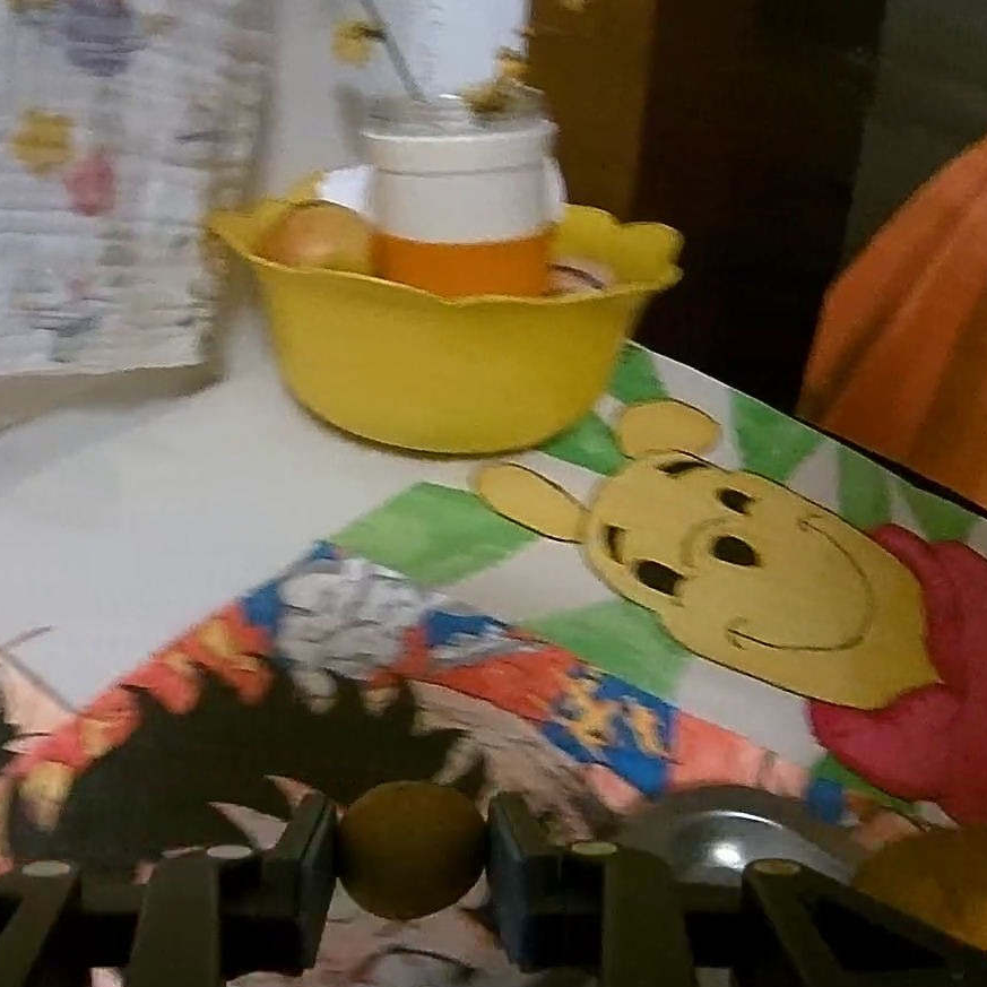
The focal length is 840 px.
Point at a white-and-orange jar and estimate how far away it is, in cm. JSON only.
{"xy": [461, 204], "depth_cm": 32.1}
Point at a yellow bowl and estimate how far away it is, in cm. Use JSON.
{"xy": [447, 360], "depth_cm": 33.0}
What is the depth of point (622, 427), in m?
0.422
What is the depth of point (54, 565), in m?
0.321
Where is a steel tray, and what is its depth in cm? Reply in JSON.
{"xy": [721, 837], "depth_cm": 22.3}
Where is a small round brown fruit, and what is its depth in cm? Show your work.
Pixel: (414, 865)
Edge pixels: (412, 781), (412, 920)
Span in the image = 920 − 781 = 139 px
True span ≈ 2.6 cm
Distance = focal length × true span ÷ span in the image = 840 × 2.6 ÷ 139 = 15.7 cm
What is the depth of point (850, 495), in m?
0.389
